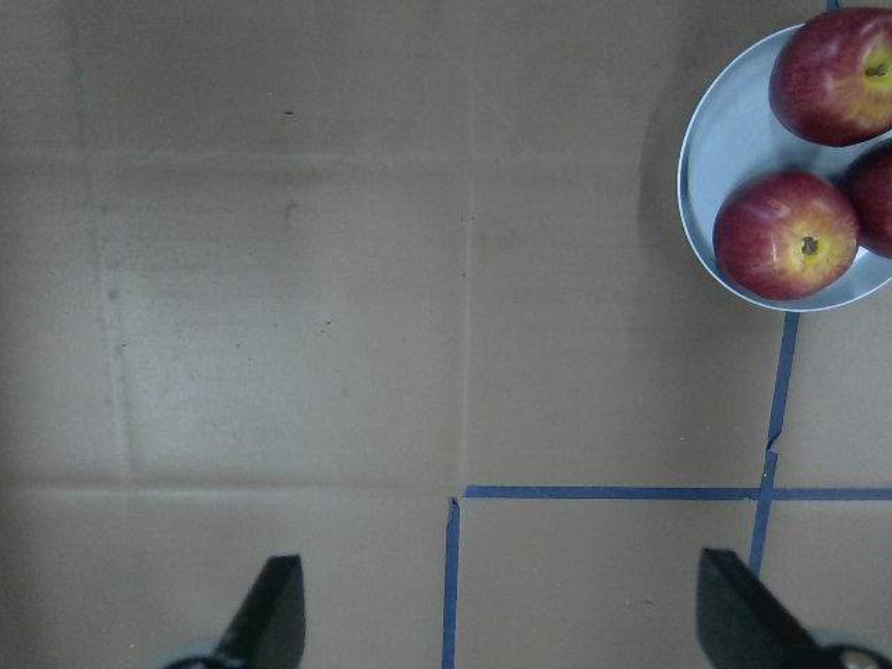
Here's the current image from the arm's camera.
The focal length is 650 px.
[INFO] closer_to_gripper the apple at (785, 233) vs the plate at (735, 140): the apple
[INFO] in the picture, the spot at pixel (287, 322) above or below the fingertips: above
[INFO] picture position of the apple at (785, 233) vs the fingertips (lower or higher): higher
